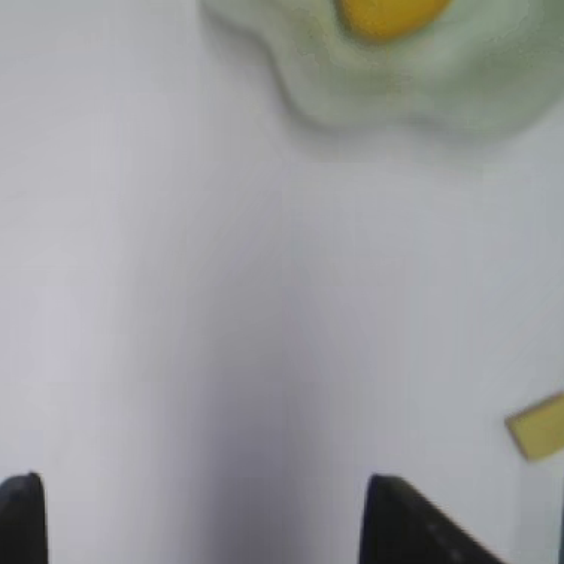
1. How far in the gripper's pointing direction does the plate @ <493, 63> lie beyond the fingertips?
25.9 centimetres
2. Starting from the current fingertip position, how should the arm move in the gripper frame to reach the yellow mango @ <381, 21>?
Right: 7.8 centimetres, up: 8.3 centimetres and forward: 23.6 centimetres
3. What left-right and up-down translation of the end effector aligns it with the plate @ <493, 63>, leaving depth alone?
Right: 13.6 centimetres and up: 6.6 centimetres
